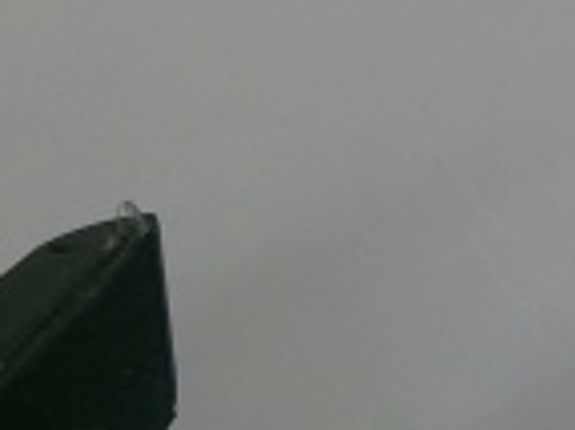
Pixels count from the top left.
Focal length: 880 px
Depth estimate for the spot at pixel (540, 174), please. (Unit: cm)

21.6 centimetres

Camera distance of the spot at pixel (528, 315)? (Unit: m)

0.190 metres

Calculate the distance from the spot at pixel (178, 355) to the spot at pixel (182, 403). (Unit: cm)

1.2 centimetres

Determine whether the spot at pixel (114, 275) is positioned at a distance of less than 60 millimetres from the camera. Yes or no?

no

